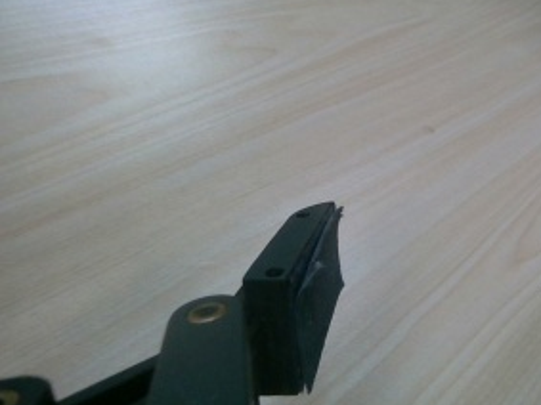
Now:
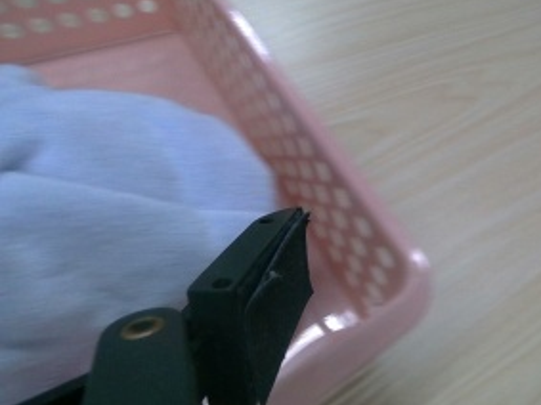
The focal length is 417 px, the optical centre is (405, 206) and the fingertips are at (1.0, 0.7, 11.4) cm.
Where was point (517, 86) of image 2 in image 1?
[341, 38]
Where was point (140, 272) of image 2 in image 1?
out of view
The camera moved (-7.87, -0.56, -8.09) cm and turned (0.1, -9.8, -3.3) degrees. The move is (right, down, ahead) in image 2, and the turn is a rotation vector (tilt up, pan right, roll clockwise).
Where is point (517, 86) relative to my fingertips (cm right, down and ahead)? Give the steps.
In image 1: (341, 38)
Lens distortion: small
With the camera's turn undone = (341, 38) rotated by (-0.1, 9.8, 3.3) degrees = (422, 39)
Shift in x = 422 - 517 = -95 px
Pixels from centre = 422 - 405 = 17 px
Depth = (focal length · move right - pixels from centre · move ahead) / shift = (417 · (-7.87) - 17 · (-8.09)) / (-95) = (-3281.79 - (-137.53)) / (-95) = -3144.26 / (-95) = 33.1 cm
Right of the camera = (x - centre x) · depth / focal length = (517 - 405) · 33.1 / 417 = 8.9 cm
Down from the camera = (y - centre y) · depth / focal length = (86 - 206) · 33.1 / 417 = -9.5 cm
From the fingertips = (right, down, depth) - fingertips = (8.9, -9.5, 33.1) - (1.0, 0.7, 11.4) = (7.9, -10.2, 21.7) cm
If I closed now, would that point be between the fingertips? no
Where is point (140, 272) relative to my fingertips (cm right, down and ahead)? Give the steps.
In image 1: out of view, so can't triangulate
Depth by eye ≈ 15.6 cm
Right of the camera = (x - centre x) · depth / focal length = (140 - 405) · 15.6 / 417 = -9.9 cm
Down from the camera = (y - centre y) · depth / focal length = (272 - 206) · 15.6 / 417 = 2.5 cm
From the fingertips = (right, down, depth) - fingertips = (-9.9, 2.5, 15.6) - (1.0, 0.7, 11.4) = (-10.9, 1.8, 4.2) cm
If I closed now, would that point be between the fingertips? no
